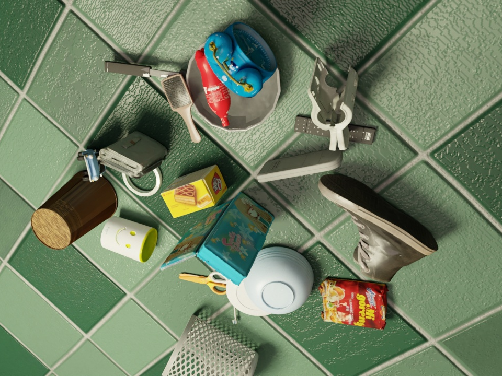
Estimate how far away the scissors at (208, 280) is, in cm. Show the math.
Opposite edges: (179, 273), (226, 293)
Real size parallel to the image plane ≈ 11.7 cm
Apparent size = √((226 - 179)² + (293 - 273)²) = 51 px
Focal length ≈ 480 px
Depth = focal length × real size / apparent size = 480 × 11.7 / 51 = 110.1 cm
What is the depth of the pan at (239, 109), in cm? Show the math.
Opposite edges: (104, 69), (279, 94)
Real size parallel to the image plane ≈ 33.3 cm
Apparent size = √((279 - 104)² + (94 - 69)²) = 177 px
Depth = focal length × real size / apparent size = 480 × 33.3 / 177 = 90.3 cm
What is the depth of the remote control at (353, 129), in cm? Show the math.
Opposite edges: (294, 123), (375, 136)
Real size parallel to the image plane ≈ 14.7 cm
Apparent size = √((375 - 294)² + (136 - 123)²) = 82 px
Depth = focal length × real size / apparent size = 480 × 14.7 / 82 = 86.0 cm
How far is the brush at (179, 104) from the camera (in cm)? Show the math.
Opposite edges: (170, 76), (196, 143)
Real size parallel to the image plane ≈ 13.6 cm
Apparent size = √((196 - 170)² + (143 - 76)²) = 72 px
Depth = focal length × real size / apparent size = 480 × 13.6 / 72 = 90.7 cm
